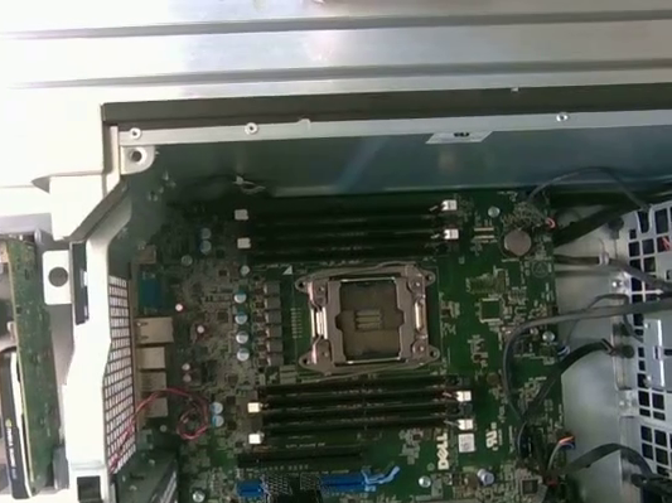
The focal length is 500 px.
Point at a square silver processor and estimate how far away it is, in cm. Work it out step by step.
Pixel: (367, 312)
Edges: (311, 322), (425, 314)
Size in pixels = sqrt((425 - 311)**2 + (322 - 314)**2) = 114 px
Real size ~ 8.2 cm
Distance from the camera = focal length * real size / size in pixels = 500 * 8.2 / 114 = 36.0 cm
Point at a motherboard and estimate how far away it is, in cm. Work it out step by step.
Pixel: (339, 327)
Edges: (139, 367), (501, 380)
Size in pixels = sqrt((501 - 139)**2 + (380 - 367)**2) = 362 px
Real size ~ 25.9 cm
Distance from the camera = focal length * real size / size in pixels = 500 * 25.9 / 362 = 35.8 cm
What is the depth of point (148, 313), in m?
0.34
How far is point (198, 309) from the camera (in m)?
0.36
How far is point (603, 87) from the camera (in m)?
0.22
